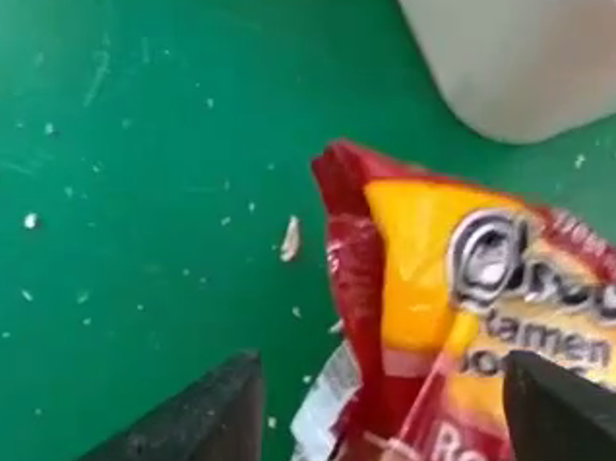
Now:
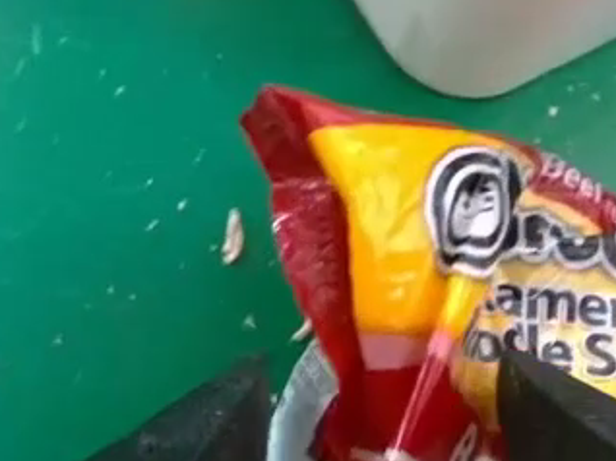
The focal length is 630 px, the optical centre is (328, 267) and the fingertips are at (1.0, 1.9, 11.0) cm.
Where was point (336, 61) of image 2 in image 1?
[395, 92]
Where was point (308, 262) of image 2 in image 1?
[350, 284]
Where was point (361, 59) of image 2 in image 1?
[418, 96]
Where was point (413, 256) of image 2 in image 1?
[433, 292]
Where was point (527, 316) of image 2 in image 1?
[521, 345]
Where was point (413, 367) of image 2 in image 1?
[420, 378]
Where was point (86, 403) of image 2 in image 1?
[157, 362]
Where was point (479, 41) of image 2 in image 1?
[522, 102]
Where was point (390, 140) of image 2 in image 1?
[428, 196]
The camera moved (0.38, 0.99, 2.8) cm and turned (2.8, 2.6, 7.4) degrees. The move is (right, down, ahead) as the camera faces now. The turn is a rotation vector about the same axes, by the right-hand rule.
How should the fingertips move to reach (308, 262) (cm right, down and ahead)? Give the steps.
Match in image 1: (350, 284)
Lens distortion: small
With the camera's turn undone = (350, 284) rotated by (-2.8, -2.6, -7.4) degrees = (325, 314)
Disparity in y = 314 - 262 = 52 px
Pixels from centre = 314 - 267 = 47 px
Depth = (focal length × move down - pixels from centre × move ahead) / disparity = (630 × 0.99 - 47 × 2.8) / 52 = (623.7 - 131.6) / 52 = 492.1 / 52 = 9.5 cm
Right of the camera = (x - centre x) × depth / focal length = (308 - 328) × 9.5 / 630 = -0.3 cm
Down from the camera = (y - centre y) × depth / focal length = (262 - 267) × 9.5 / 630 = -0.1 cm
Offset = (right, down, depth) - fingertips = (-0.3, -0.1, 9.5) - (1.0, 1.9, 11.0) = (-1.3, -2.0, -1.5) cm
Between the fingers? no
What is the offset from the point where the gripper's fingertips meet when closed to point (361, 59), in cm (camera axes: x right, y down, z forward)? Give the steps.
Match in image 1: (418, 96)
Lens distortion: small
With the camera's turn undone = (418, 96) rotated by (-2.8, -2.6, -7.4) degrees = (368, 121)
Disparity in y = 121 - 59 = 62 px
Pixels from centre = 121 - 267 = -146 px
Depth = (focal length × move down - pixels from centre × move ahead) / disparity = (630 × 0.99 - (-146) × 2.8) / 62 = (623.7 - (-408.8)) / 62 = 1032.5 / 62 = 16.7 cm
Right of the camera = (x - centre x) × depth / focal length = (361 - 328) × 16.7 / 630 = 0.9 cm
Down from the camera = (y - centre y) × depth / focal length = (59 - 267) × 16.7 / 630 = -5.5 cm
Offset = (right, down, depth) - fingertips = (0.9, -5.5, 16.7) - (1.0, 1.9, 11.0) = (-0.1, -7.4, 5.7) cm
Between the fingers? no
